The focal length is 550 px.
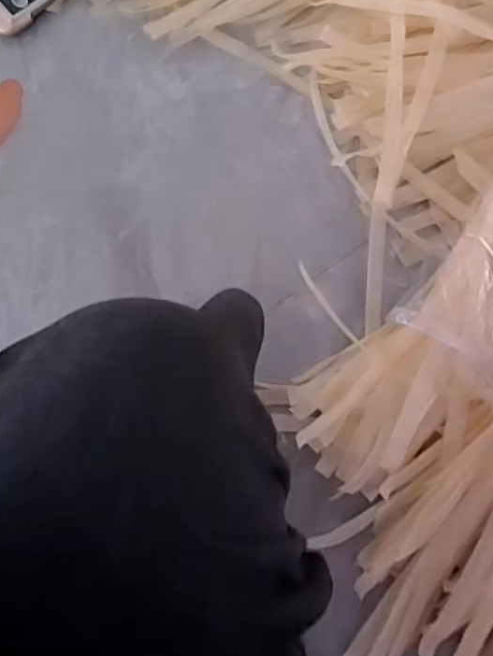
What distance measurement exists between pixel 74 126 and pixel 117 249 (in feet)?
0.554

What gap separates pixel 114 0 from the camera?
0.617m

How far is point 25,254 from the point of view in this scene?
0.651 meters

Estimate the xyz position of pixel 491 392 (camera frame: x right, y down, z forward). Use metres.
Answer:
(0.235, 0.049, 0.571)

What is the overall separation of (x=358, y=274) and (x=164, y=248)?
23.3 centimetres

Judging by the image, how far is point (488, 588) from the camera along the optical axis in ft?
2.096

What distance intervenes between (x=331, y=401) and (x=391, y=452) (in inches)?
2.96

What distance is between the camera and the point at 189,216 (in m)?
0.661

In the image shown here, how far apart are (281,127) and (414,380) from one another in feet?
1.050

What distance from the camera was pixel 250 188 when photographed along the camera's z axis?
0.646 m

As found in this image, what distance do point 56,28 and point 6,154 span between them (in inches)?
6.88

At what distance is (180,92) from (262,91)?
106 millimetres

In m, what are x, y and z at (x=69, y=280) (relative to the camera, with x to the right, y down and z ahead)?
(-0.212, -0.068, 0.657)

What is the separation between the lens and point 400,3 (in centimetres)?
53.9

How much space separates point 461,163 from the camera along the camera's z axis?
1.931 ft

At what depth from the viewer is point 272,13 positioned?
1.962 feet

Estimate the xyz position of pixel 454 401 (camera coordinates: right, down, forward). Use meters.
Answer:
(0.206, 0.058, 0.591)

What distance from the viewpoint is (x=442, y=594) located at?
657mm
